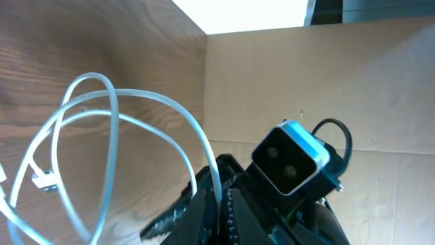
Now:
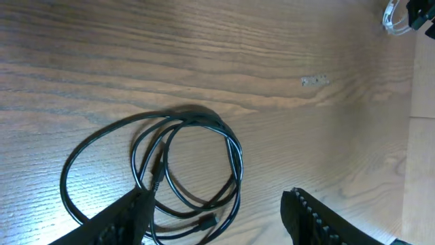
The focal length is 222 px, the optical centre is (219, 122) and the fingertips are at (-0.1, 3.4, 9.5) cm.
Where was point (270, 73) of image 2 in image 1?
[29, 100]
